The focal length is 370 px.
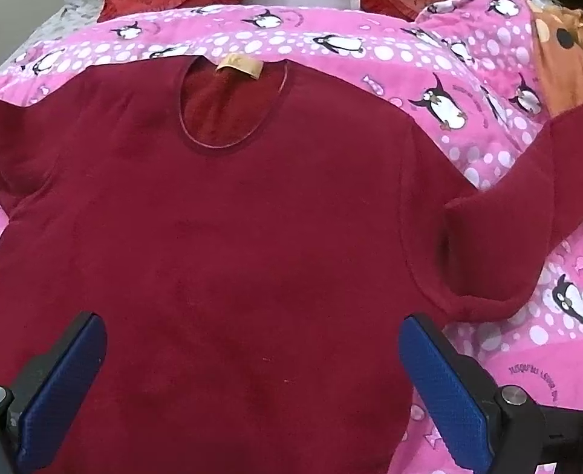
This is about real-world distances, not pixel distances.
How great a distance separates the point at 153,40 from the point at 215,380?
0.405 m

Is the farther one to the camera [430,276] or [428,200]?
[428,200]

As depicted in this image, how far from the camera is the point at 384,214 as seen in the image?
0.826 ft

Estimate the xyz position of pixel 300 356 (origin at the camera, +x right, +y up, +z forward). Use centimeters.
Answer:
(0.7, -7.1, 21.5)

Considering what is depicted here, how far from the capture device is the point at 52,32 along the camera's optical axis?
2.318ft

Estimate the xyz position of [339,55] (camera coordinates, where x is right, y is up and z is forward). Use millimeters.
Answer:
(50, 172, 325)

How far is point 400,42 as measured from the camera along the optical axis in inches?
13.51

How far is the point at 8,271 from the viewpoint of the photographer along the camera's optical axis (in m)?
0.257

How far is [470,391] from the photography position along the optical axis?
0.076m

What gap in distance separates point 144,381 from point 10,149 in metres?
0.274

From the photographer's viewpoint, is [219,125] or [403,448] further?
[219,125]

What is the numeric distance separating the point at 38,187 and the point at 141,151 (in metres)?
0.117

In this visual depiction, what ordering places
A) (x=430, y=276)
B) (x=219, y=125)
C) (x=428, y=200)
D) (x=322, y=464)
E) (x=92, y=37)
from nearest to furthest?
(x=322, y=464), (x=430, y=276), (x=428, y=200), (x=219, y=125), (x=92, y=37)

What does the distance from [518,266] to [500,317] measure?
35mm

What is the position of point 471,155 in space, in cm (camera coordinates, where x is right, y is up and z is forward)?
(16.1, 6.9, 29.8)

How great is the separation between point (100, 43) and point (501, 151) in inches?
18.96

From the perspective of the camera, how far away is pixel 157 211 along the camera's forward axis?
10.80 inches

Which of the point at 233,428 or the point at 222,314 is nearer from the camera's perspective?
the point at 233,428

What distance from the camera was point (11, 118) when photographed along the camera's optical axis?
298 millimetres

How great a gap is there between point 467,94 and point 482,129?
43mm

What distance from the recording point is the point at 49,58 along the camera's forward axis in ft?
1.261

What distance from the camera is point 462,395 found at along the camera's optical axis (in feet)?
0.249

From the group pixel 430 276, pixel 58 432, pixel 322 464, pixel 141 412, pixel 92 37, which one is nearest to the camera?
pixel 58 432
